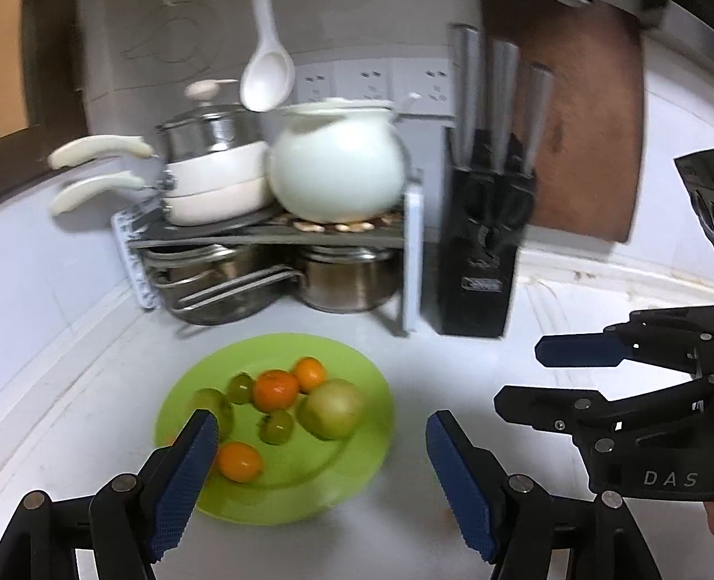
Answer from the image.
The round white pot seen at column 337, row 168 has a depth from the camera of 12.4 in.
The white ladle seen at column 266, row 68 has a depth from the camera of 14.3 in.
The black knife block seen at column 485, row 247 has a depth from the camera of 13.7 in.
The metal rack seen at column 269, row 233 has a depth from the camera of 14.3 in.
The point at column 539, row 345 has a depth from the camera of 7.1 in.
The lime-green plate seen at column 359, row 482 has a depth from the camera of 8.8 in.
